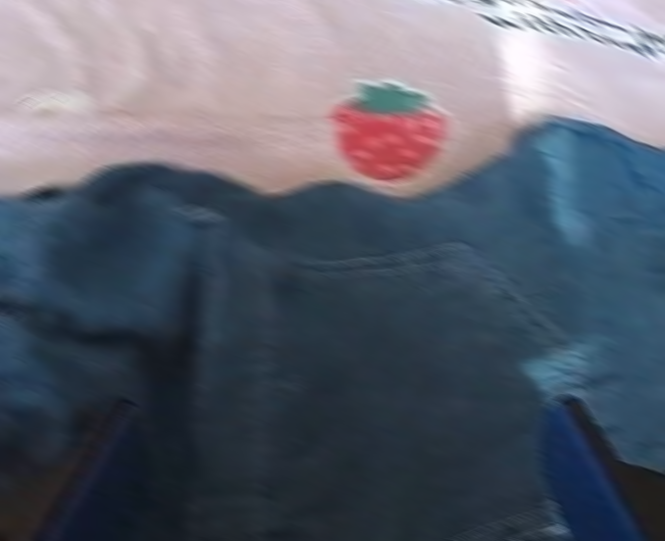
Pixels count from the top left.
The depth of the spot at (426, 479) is 15 cm.
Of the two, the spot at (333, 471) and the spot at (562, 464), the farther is the spot at (333, 471).
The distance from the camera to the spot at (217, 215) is 18 cm.
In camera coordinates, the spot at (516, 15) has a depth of 38 cm.
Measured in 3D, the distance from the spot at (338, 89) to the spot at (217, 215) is 14 cm.
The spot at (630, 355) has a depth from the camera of 19 cm.
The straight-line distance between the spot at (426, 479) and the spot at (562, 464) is 5 cm.
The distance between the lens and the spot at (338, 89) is 29 cm.
